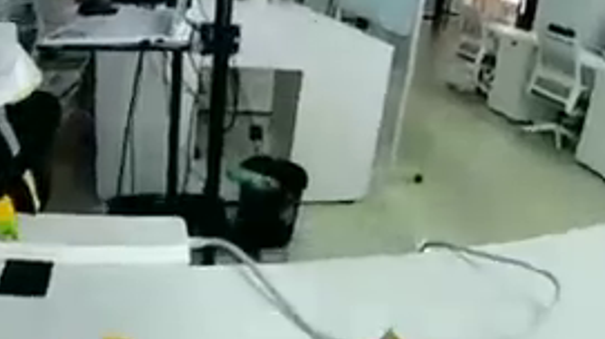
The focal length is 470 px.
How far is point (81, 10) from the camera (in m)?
1.033
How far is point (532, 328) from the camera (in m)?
0.377
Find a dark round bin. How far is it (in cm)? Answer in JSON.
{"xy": [273, 192], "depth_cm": 164.1}
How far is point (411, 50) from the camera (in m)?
2.106
